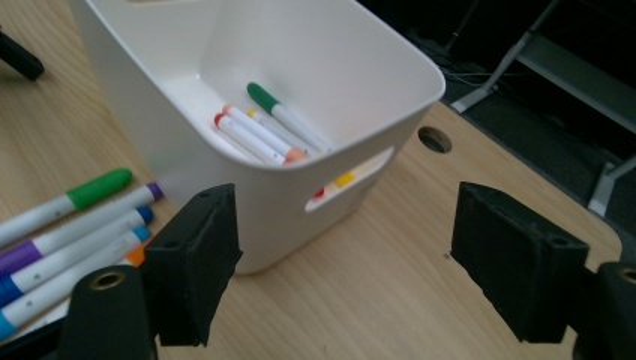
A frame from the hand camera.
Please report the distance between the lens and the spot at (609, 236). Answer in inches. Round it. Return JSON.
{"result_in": 16}
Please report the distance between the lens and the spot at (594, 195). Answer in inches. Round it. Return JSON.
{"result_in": 61}
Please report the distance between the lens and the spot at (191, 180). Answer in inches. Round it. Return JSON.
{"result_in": 8}
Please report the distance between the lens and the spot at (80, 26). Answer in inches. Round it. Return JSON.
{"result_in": 9}
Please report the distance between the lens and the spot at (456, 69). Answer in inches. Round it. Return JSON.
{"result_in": 77}
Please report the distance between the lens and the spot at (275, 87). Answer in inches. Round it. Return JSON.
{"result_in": 15}
